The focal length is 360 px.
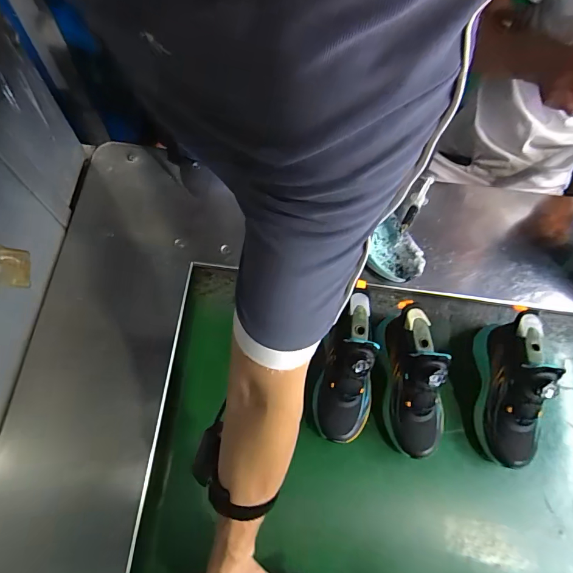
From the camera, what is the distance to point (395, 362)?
59.5cm

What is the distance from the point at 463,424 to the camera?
0.634m

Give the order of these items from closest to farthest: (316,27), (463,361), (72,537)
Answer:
(316,27)
(72,537)
(463,361)

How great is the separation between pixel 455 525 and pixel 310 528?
8.75 inches

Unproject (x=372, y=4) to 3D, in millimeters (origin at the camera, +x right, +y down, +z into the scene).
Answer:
(29, -100, 142)

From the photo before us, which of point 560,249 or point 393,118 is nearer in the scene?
point 393,118

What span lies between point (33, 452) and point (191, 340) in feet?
1.004

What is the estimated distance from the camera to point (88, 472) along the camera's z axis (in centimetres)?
53.7

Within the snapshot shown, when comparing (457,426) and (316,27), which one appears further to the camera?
(457,426)

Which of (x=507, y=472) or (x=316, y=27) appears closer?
(x=316, y=27)

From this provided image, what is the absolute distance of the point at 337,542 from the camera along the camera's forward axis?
56.3cm

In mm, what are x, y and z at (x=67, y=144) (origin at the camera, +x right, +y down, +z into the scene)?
(-393, -249, 618)

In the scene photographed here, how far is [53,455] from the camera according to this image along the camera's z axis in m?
0.530

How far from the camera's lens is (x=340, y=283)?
0.835ft

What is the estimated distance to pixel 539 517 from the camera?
1.988 ft

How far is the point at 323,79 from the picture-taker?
15.7 cm

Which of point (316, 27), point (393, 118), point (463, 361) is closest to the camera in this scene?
point (316, 27)

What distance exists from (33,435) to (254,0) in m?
0.648

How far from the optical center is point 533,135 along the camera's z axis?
820 millimetres

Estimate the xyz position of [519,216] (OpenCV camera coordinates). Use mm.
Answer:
(506, -149, 889)

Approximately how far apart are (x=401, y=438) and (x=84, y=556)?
0.538 m

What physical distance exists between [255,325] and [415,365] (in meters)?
0.378

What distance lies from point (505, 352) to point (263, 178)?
0.566 m
